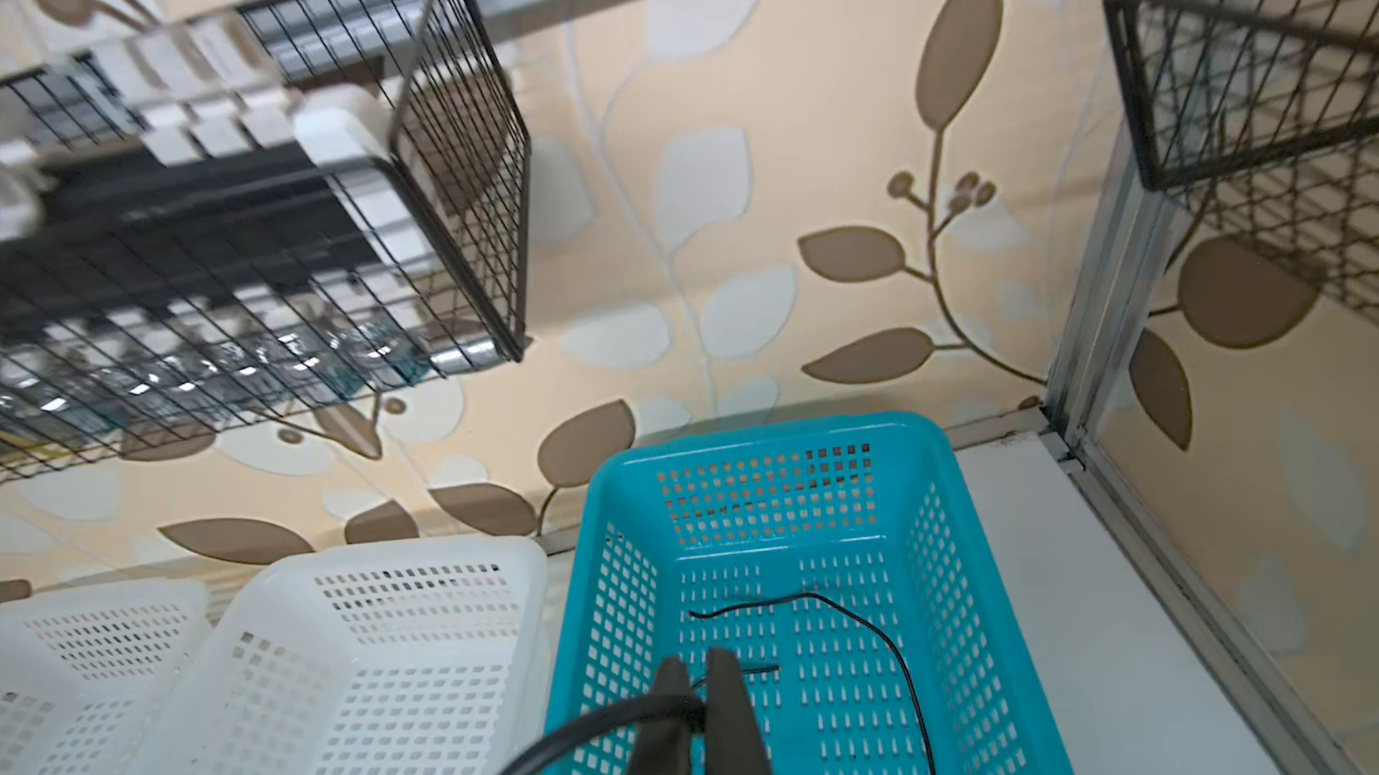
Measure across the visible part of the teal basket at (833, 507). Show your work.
Actual size ≈ 26.0 cm
Opposite edges: (560, 646), (1025, 646)
Size in pixels = 1025 - 560 = 465 px
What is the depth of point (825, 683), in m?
0.391
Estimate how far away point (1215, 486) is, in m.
0.402
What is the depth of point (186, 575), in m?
0.531
